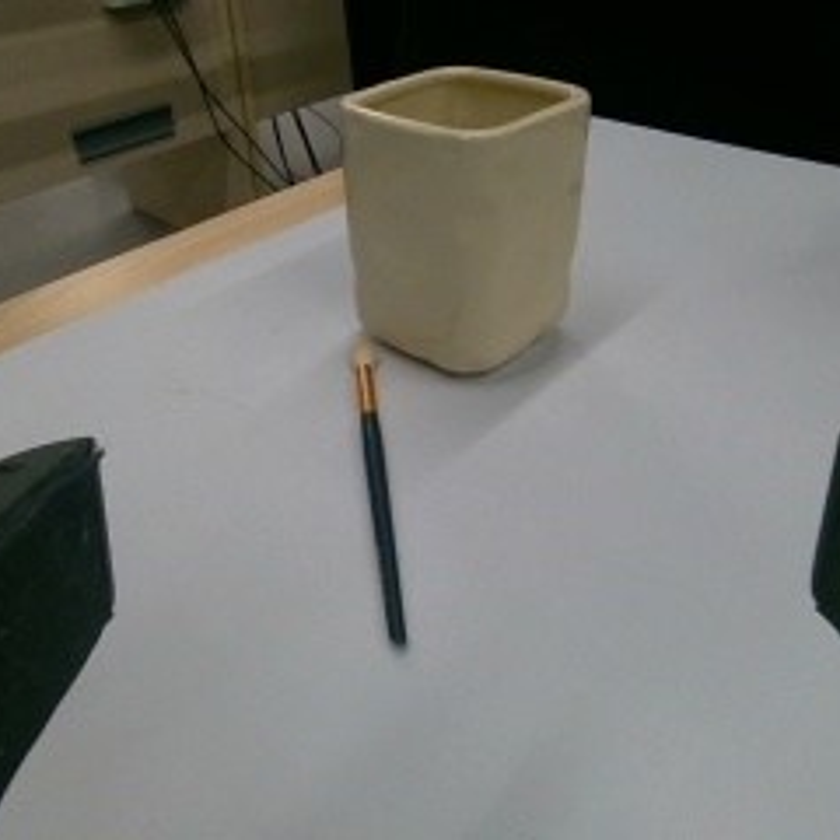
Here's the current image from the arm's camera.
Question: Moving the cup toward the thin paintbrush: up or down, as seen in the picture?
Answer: down

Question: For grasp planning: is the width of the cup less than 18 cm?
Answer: yes

